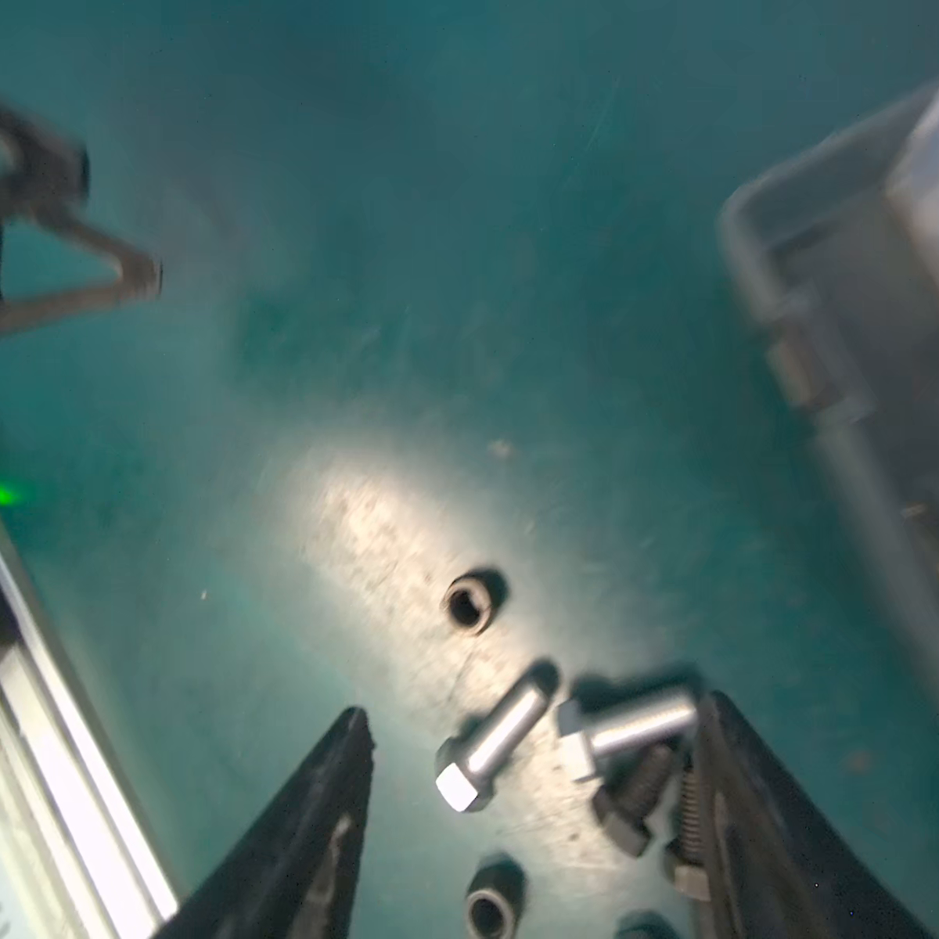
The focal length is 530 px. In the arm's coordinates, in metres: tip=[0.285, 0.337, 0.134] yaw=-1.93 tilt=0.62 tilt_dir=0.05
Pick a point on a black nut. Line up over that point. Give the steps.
Black nut: pixel (470, 600)
Where the gripper would land: (594, 619)
Offset right in the image ~ -0.051 m
Offset up in the image ~ 0.005 m
Image right, in the arm's axes = (cos(yaw), sin(yaw)) = (cos(-1.93), sin(-1.93)) = (-0.352, -0.936)
Image up, in the arm's axes = (-sin(yaw), cos(yaw)) = (0.936, -0.352)
Move = offset right * image right + offset up * image up = -0.051 * (-0.352, -0.936) + 0.005 * (0.936, -0.352) = (0.023, 0.046) m
Target = tip + move = (0.285, 0.337) + (0.023, 0.046) = (0.308, 0.383) m
Length of the move = sqrt(0.023**2 + 0.046**2) = 0.051 m
Lined up already (within 0.02 m)? 0.051 >= 0.02, so no
